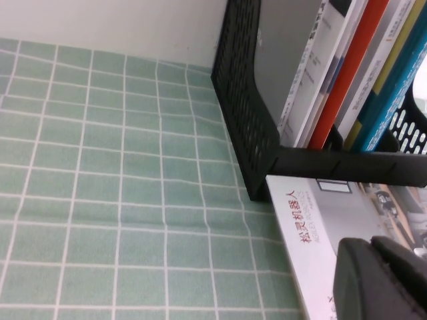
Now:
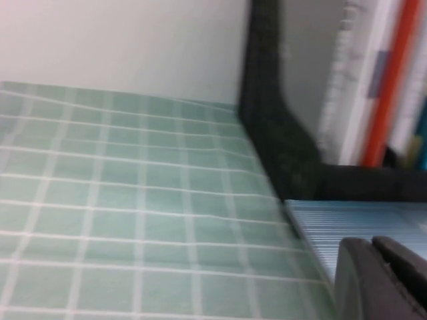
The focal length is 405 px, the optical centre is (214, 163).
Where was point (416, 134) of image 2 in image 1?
[358, 121]
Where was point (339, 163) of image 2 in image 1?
[292, 144]
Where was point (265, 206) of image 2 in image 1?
[227, 171]
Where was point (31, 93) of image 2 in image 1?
[16, 50]
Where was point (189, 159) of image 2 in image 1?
[165, 125]
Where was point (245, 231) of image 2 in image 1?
[210, 194]
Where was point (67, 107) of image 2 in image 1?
[52, 66]
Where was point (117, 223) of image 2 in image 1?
[100, 186]
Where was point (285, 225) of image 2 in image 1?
[243, 189]
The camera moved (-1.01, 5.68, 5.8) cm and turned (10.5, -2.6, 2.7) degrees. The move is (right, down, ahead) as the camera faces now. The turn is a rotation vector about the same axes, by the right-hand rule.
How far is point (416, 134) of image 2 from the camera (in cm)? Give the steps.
Match in image 1: (358, 121)
Lens distortion: small
With the camera's turn undone = (358, 121) rotated by (-10.5, 2.6, -2.7) degrees = (378, 188)
Parallax in y = 188 - 134 = 54 px
Pixels from centre = 188 - 163 = 25 px
Depth = (focal length * move down - pixels from centre * move ahead) / parallax = (405 * 5.68 - 25 * 5.8) / 54 = (2300.4 - 145) / 54 = 2155.4 / 54 = 39.9 cm
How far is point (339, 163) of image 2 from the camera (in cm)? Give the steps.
Match in image 1: (292, 144)
Lens distortion: small
With the camera's turn undone = (292, 144) rotated by (-10.5, 2.6, -2.7) degrees = (313, 215)
Parallax in y = 215 - 163 = 52 px
Pixels from centre = 215 - 163 = 52 px
Depth = (focal length * move down - pixels from centre * move ahead) / parallax = (405 * 5.68 - 52 * 5.8) / 52 = (2300.4 - 301.6) / 52 = 1998.8 / 52 = 38.4 cm
